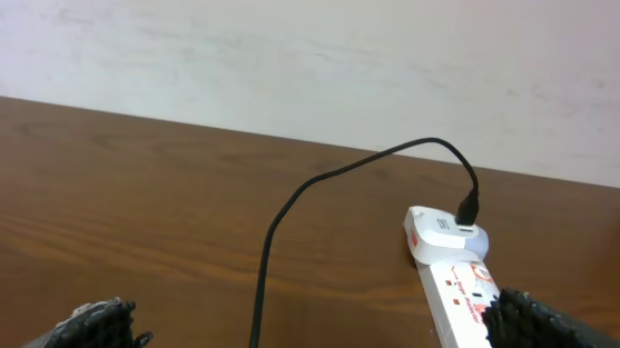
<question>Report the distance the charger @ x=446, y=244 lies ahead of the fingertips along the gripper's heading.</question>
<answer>Approximately 20.5 centimeters.</answer>
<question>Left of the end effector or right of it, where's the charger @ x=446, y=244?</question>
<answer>Right.</answer>
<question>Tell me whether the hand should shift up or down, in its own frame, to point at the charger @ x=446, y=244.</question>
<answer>Down.</answer>
